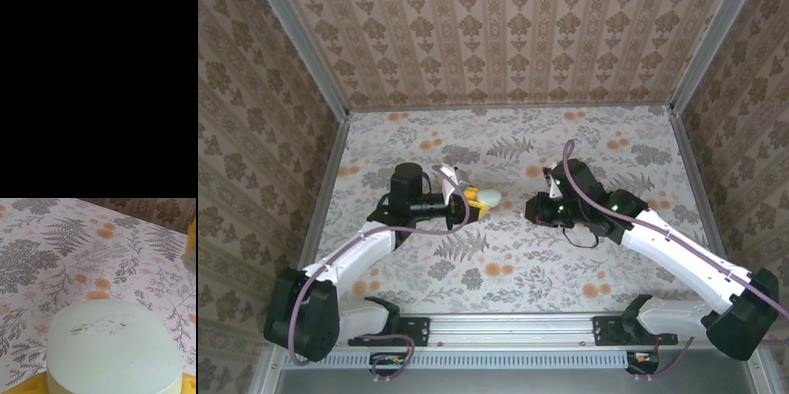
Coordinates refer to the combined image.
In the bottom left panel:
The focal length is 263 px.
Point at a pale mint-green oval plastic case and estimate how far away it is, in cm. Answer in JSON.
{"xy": [112, 353], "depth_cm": 7.1}
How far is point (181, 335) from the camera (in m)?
0.405
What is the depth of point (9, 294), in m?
0.389
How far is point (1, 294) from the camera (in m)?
0.386
